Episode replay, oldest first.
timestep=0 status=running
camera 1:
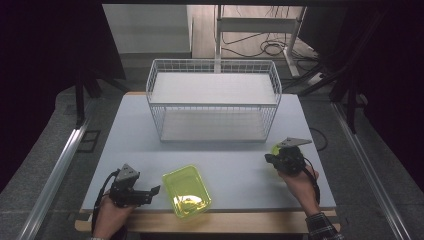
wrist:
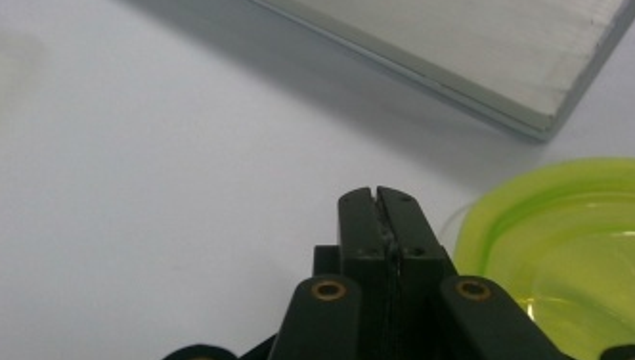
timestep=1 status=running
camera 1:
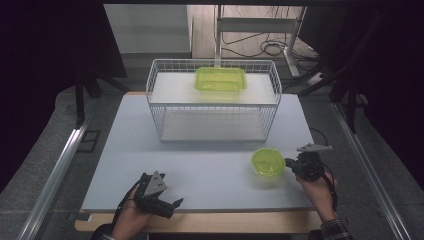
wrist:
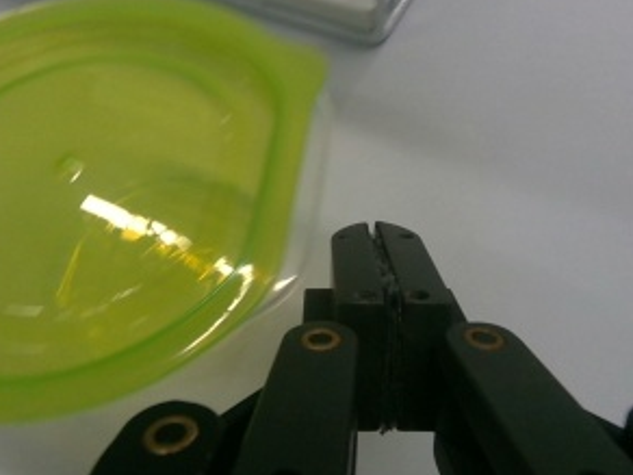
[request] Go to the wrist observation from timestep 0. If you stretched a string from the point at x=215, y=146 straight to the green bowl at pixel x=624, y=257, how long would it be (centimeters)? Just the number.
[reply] 17.6
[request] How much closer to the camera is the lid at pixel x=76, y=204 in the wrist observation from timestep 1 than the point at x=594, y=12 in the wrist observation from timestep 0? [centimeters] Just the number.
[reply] 4.5
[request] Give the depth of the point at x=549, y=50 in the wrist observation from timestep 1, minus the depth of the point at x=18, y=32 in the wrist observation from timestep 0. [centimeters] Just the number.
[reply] -7.0
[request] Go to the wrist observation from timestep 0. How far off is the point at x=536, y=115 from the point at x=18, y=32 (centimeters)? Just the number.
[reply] 28.4
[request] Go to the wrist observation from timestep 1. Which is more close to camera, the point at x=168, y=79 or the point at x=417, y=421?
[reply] point at x=417, y=421
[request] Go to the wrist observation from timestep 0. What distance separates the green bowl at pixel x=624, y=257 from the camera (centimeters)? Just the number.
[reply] 14.9
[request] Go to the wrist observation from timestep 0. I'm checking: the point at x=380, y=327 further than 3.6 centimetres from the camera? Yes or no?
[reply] Yes.
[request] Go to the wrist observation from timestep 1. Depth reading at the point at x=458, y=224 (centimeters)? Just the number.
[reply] 15.4
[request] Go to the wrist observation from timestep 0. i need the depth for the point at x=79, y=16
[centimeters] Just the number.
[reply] 25.6
